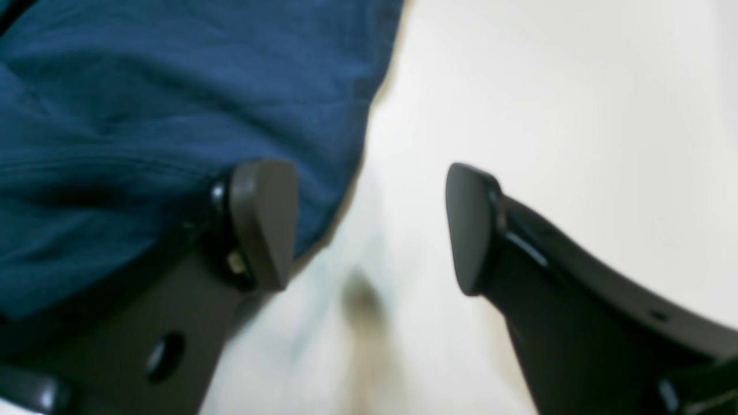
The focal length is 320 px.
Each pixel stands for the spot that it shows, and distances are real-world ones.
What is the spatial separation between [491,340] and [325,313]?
7.9 centimetres

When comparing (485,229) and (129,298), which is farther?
(485,229)

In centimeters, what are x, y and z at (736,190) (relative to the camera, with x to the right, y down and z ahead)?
(17.9, -0.9, 15.1)

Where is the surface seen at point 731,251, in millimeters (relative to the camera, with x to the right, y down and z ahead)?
(173, 21, 147)

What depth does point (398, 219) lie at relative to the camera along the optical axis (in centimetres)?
15.7

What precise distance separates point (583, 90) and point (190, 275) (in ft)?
0.627

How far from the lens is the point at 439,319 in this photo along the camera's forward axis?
0.149m

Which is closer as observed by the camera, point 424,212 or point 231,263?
point 231,263

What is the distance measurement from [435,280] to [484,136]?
7.7cm

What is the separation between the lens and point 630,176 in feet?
0.507

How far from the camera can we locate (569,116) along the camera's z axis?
160 mm

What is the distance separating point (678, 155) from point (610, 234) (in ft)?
0.176

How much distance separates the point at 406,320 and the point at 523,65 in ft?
0.468

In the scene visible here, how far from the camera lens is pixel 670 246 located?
14.9 cm

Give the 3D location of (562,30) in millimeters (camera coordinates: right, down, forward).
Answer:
(102, -94, 166)

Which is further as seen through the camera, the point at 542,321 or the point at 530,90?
the point at 530,90

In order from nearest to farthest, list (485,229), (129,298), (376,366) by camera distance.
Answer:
(129,298), (485,229), (376,366)

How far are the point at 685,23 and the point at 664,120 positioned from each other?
0.056 metres

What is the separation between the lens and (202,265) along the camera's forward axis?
0.246 feet

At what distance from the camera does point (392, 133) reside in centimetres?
16.3

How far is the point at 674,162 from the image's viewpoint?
0.154 meters

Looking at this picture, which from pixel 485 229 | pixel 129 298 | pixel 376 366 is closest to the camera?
pixel 129 298

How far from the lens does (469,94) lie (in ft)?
0.537
